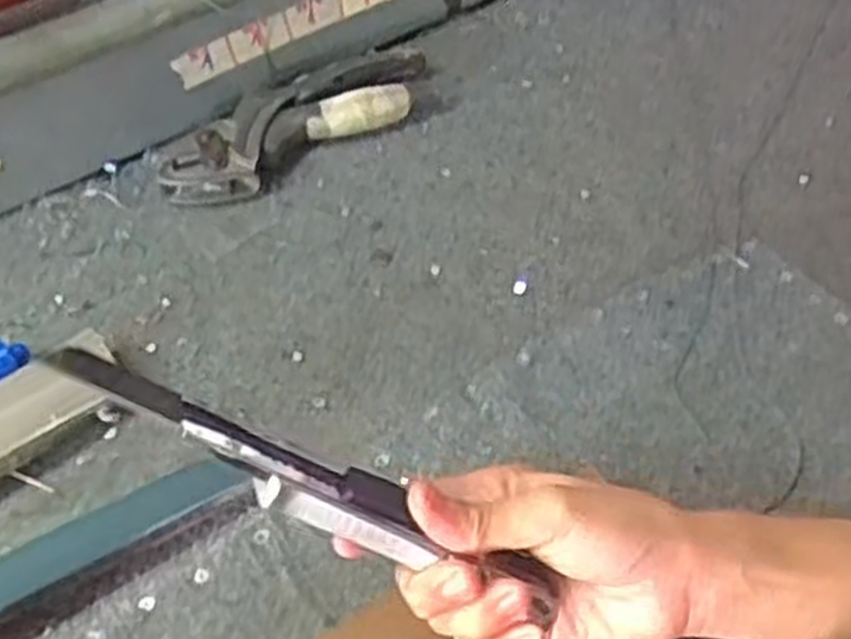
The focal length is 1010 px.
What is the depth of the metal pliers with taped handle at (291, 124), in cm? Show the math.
Opposite edges: (161, 190), (424, 59)
Real size across the line of sight ≈ 17.6 cm
Size in the image = sqrt((424 - 161)^2 + (190 - 59)^2) = 294 px
Distance = focal length * real size / size in the image = 1010 * 17.6 / 294 = 60.5 cm
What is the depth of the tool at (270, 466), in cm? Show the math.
Opposite edges: (40, 362), (558, 586)
Real size across the line of sight ≈ 18.9 cm
Size in the image = sqrt((558 - 40)^2 + (586 - 362)^2) = 564 px
Distance = focal length * real size / size in the image = 1010 * 18.9 / 564 = 33.8 cm
